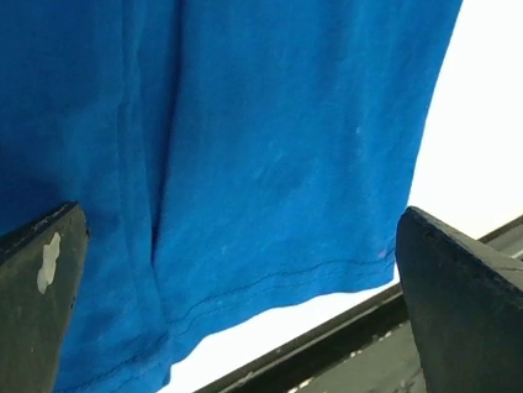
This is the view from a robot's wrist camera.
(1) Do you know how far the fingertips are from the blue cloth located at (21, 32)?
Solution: 7.3cm
